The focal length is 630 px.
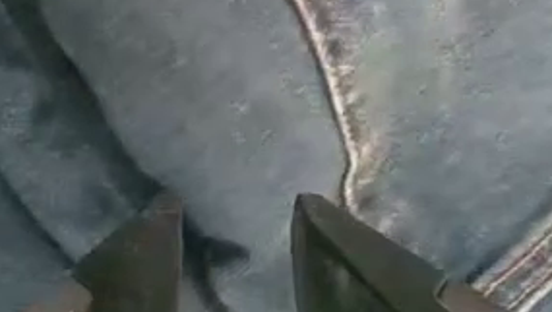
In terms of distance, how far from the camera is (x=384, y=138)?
17.8 cm

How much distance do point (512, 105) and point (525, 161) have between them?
18mm

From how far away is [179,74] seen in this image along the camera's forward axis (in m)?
0.136

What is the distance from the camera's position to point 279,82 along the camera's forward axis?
151 millimetres

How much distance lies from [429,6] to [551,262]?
0.283 ft

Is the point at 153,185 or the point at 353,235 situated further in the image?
the point at 153,185

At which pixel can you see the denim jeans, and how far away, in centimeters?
[173, 10], 13.1 centimeters

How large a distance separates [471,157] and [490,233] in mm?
23

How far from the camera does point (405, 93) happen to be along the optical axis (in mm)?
180

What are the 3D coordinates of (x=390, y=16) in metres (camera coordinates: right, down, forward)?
(0.029, -0.037, 0.171)

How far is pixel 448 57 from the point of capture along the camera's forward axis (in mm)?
186

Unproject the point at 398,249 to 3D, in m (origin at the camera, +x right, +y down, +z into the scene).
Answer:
(0.015, 0.012, 0.086)

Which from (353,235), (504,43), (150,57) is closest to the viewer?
(353,235)

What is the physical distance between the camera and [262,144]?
0.496ft

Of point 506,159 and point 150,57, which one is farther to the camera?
point 506,159

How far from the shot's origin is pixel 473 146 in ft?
0.641

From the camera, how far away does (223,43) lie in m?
0.140

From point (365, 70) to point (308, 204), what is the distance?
0.076 metres
